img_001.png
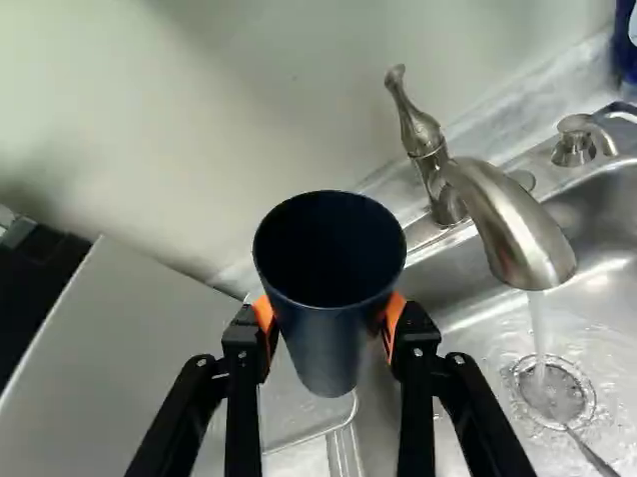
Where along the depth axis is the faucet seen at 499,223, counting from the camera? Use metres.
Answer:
around 0.166 m
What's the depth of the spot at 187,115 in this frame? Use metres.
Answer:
around 0.354 m
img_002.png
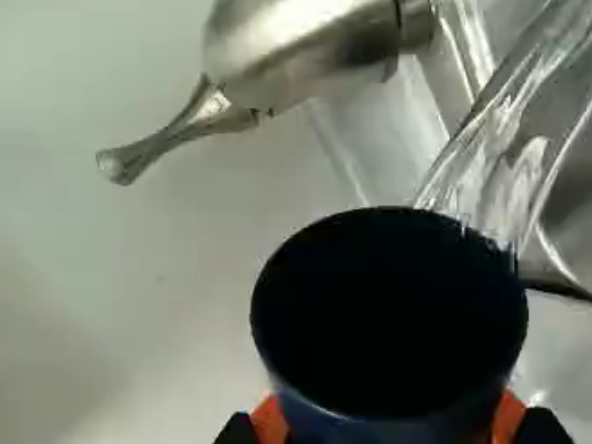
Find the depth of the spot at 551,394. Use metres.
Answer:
around 0.442 m
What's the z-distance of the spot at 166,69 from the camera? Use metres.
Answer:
around 0.437 m
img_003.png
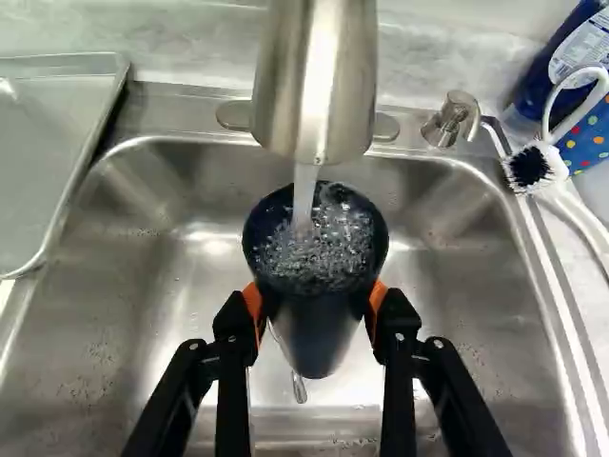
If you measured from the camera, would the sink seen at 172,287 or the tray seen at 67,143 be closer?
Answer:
the tray
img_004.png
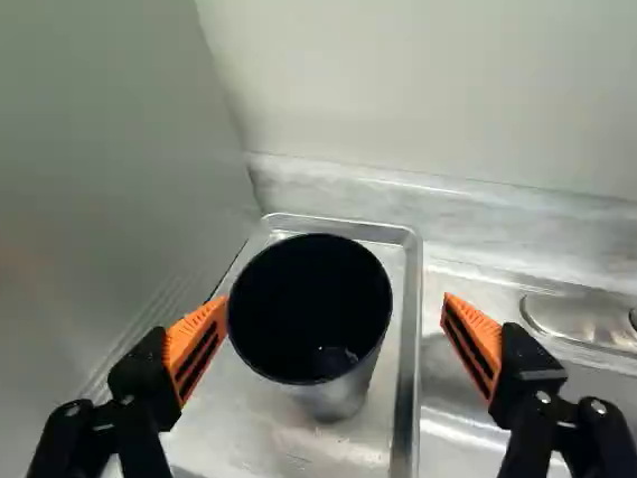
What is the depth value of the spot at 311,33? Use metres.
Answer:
around 0.269 m
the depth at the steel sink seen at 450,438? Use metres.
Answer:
around 0.231 m
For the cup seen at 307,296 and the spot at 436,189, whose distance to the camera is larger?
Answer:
the spot at 436,189
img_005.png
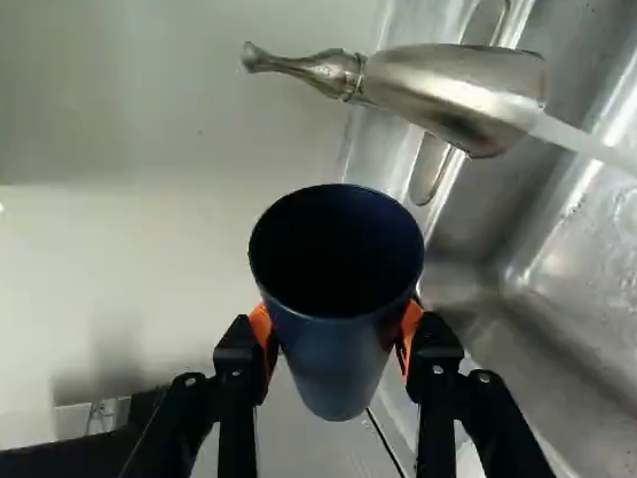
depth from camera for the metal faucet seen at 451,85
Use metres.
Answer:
around 0.136 m
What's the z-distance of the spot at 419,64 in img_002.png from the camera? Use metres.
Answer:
around 0.404 m
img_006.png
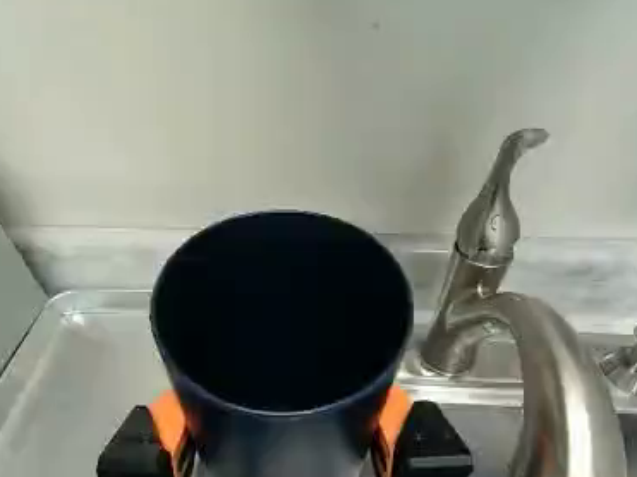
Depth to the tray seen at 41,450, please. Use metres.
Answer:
around 0.355 m
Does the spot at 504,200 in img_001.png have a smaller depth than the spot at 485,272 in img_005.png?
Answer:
yep
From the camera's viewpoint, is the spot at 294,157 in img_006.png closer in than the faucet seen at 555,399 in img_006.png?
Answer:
nope
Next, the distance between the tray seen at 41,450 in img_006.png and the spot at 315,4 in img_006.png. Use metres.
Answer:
around 0.475 m
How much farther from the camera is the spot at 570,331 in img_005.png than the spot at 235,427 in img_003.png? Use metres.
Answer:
0.286 m
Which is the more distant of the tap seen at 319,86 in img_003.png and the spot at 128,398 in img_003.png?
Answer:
the spot at 128,398 in img_003.png
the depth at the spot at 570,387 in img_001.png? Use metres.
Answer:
around 0.352 m
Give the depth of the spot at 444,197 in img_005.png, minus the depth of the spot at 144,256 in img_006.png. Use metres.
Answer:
-0.112 m
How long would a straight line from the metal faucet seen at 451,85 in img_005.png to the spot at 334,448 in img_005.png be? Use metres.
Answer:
around 0.477 m
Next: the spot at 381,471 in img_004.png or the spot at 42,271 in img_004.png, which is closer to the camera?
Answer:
the spot at 42,271 in img_004.png
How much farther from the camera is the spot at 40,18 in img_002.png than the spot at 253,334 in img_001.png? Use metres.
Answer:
0.286 m
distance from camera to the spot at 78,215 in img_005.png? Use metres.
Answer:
around 0.370 m
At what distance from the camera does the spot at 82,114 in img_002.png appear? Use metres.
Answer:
around 0.422 m
